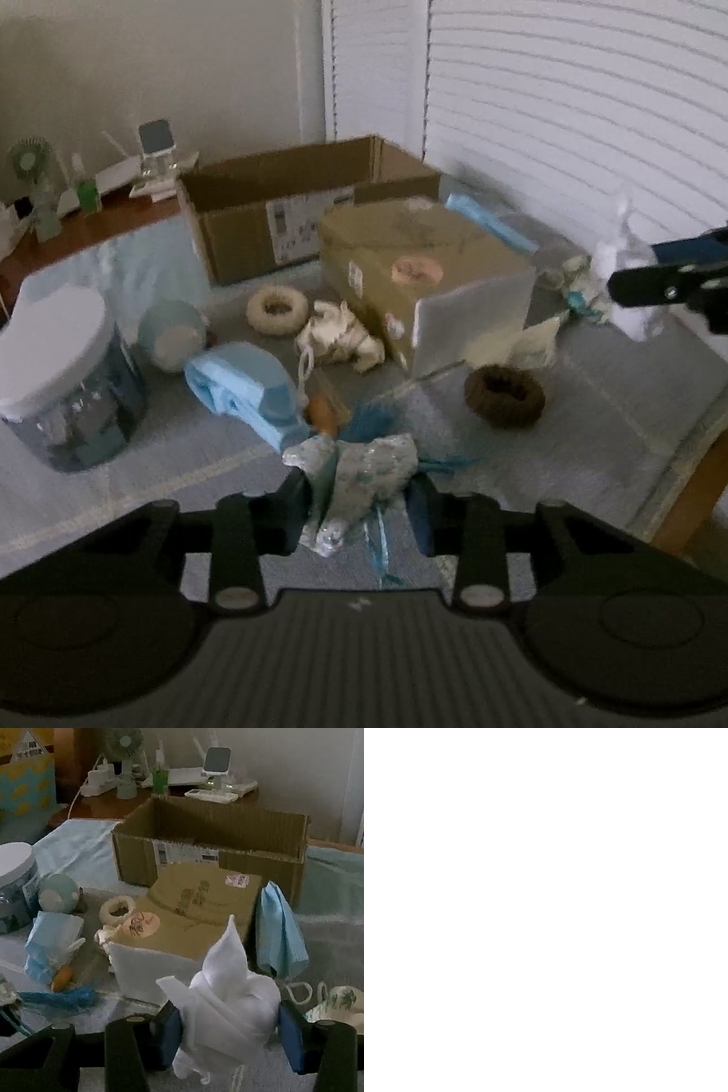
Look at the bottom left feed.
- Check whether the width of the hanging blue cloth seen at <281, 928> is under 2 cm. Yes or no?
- no
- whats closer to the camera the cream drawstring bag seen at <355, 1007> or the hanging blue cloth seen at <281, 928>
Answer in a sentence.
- The cream drawstring bag is closest.
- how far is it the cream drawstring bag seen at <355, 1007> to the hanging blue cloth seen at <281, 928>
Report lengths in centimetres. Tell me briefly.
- Close to 9.2 cm.
